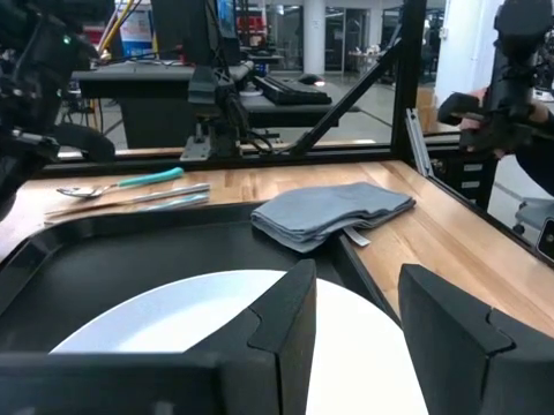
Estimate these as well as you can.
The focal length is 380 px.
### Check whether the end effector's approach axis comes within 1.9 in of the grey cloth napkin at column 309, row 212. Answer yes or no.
no

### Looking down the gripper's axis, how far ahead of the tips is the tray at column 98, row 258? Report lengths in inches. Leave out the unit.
11.4

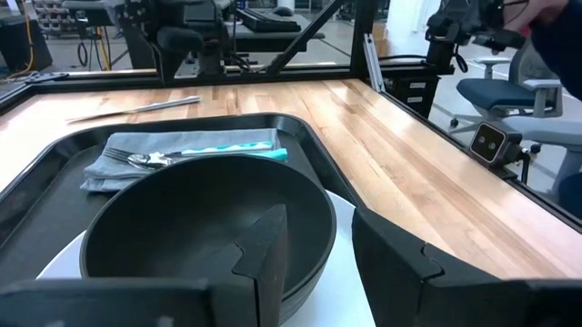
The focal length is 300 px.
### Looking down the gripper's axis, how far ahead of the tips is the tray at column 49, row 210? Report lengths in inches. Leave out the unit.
7.4

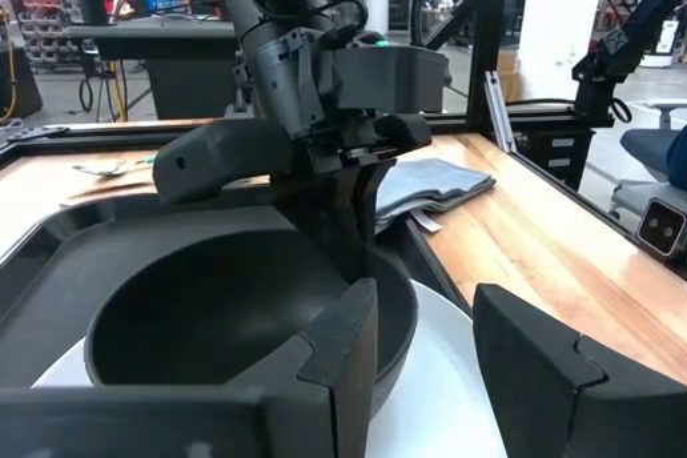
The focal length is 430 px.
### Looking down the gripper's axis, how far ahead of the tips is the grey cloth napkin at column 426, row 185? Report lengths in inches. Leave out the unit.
15.1

